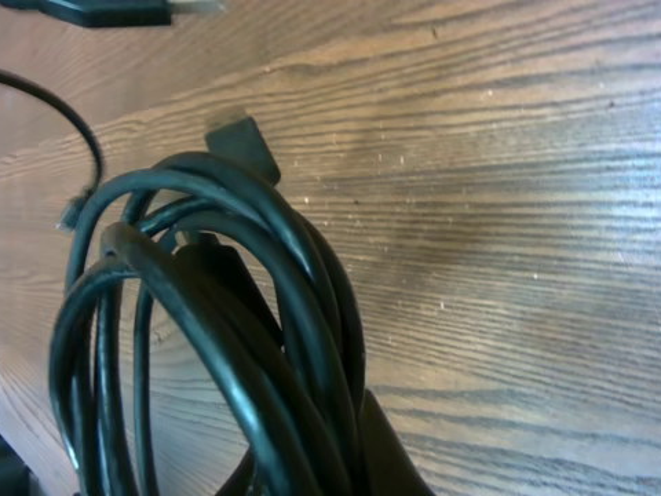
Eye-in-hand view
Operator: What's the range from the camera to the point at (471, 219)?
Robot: 18.9 centimetres
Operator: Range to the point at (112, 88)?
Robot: 42.0 centimetres
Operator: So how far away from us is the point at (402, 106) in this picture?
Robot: 21.0 centimetres
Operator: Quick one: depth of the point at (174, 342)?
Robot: 35.1 centimetres
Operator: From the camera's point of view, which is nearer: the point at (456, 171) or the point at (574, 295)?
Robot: the point at (574, 295)
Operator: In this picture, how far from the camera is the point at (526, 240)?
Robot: 17.3 centimetres
